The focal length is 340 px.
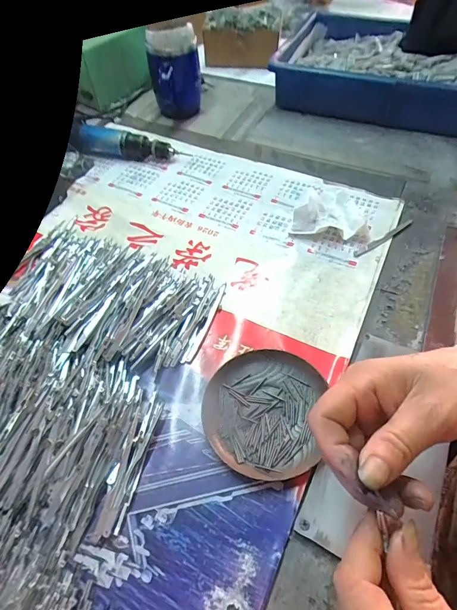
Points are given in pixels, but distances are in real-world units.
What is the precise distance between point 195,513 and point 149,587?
0.06m

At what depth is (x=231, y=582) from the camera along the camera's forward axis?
251 mm

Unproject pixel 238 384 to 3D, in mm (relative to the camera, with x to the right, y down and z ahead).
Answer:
(10, 78, 335)

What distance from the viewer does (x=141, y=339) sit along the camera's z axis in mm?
357

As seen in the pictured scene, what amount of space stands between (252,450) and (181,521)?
3.09 inches

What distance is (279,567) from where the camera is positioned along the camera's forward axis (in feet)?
0.84

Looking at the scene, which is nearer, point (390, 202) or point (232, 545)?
point (232, 545)

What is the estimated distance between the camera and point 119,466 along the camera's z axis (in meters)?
0.29

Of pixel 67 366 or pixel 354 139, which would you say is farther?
pixel 354 139

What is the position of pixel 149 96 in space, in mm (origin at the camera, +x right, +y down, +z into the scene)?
(-158, -413, 677)

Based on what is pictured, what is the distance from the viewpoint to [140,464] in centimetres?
30.0

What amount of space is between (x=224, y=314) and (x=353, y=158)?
1.180 feet

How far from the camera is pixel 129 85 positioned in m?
0.67

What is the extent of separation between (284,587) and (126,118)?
29.15 inches

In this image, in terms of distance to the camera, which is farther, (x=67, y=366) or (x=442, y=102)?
(x=442, y=102)

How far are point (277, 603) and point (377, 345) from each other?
233 millimetres

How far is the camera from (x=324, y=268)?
1.378 feet

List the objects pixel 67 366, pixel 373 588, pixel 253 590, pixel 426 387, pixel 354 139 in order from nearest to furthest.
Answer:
pixel 373 588 < pixel 426 387 < pixel 253 590 < pixel 67 366 < pixel 354 139

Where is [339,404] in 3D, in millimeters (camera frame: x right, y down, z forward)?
(65, 58, 201)

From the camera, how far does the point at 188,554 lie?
264 mm

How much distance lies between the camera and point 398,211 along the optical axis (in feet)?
1.54

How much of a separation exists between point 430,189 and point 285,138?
0.26 metres

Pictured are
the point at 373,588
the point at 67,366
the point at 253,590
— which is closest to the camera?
the point at 373,588
